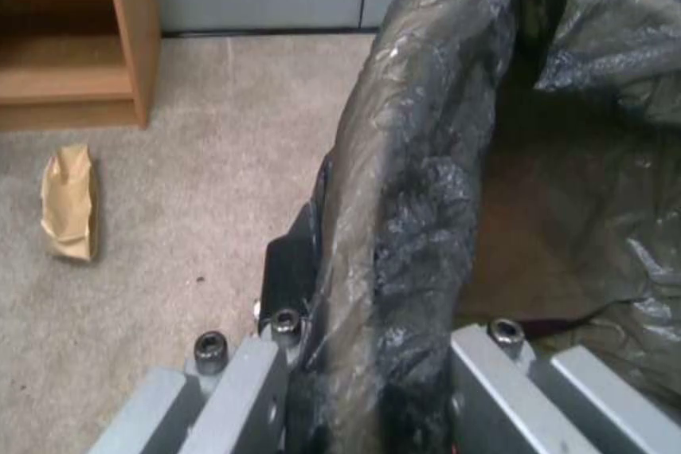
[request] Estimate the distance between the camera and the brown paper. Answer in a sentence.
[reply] The depth of the brown paper is 71 centimeters.
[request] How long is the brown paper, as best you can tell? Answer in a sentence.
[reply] In the real world, the longest dimension of the brown paper is about 19 centimeters.
